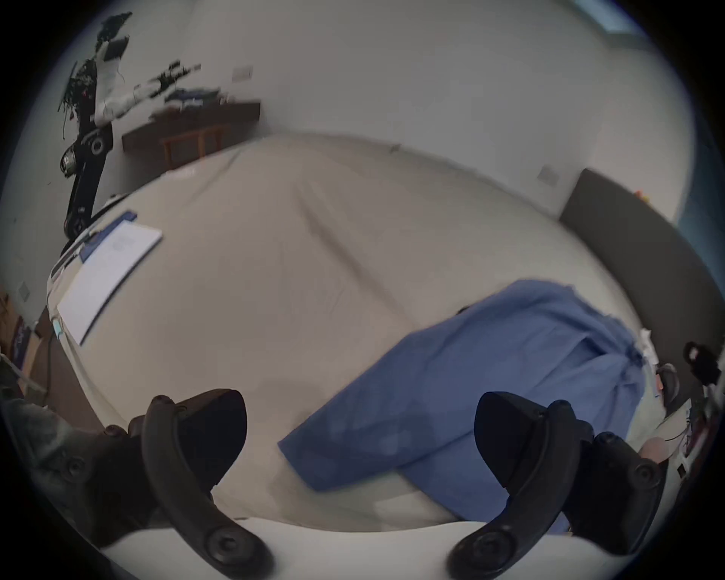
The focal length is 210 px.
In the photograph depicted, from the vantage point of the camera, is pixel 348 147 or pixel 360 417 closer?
pixel 360 417

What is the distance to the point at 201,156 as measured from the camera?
73.6 centimetres

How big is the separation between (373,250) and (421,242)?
0.092 m

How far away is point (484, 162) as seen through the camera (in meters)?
1.054

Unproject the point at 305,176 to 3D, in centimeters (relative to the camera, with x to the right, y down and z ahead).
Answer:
(-13.1, -26.2, 43.6)

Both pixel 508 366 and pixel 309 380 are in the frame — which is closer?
pixel 309 380

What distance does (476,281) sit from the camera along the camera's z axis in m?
0.292

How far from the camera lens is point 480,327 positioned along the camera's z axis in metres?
0.224

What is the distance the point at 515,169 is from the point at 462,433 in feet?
5.101

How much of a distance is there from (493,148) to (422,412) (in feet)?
4.855

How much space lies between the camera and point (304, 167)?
48.1cm

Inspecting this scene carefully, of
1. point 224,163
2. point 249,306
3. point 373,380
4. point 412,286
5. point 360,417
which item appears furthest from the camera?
point 224,163

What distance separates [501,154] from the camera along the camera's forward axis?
981mm

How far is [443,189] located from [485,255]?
32.9 cm

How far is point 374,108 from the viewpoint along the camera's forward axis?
955 millimetres

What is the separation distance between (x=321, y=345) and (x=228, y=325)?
92mm

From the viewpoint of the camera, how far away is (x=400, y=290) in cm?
24.7

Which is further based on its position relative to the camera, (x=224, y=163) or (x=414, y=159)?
(x=414, y=159)

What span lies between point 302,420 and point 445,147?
143.5 centimetres

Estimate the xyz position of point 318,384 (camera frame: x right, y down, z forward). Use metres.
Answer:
(-0.036, 0.077, 0.162)

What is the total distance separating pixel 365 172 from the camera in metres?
0.525

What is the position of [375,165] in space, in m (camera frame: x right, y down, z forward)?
(0.041, -0.394, 0.601)

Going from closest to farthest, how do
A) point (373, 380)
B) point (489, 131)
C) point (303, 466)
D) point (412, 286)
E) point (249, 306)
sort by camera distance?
point (303, 466)
point (373, 380)
point (249, 306)
point (412, 286)
point (489, 131)
